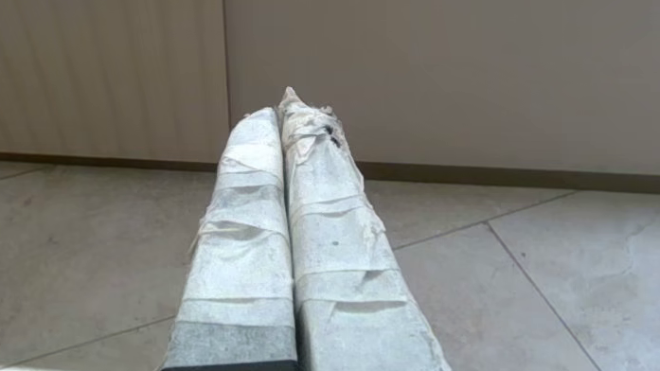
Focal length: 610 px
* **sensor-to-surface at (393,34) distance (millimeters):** 731
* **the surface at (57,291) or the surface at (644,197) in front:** surface at (57,291)
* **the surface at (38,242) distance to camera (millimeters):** 814
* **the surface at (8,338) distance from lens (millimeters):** 716
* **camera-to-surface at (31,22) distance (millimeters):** 686
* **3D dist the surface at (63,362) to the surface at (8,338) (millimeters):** 85
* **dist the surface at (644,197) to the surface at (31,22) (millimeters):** 887
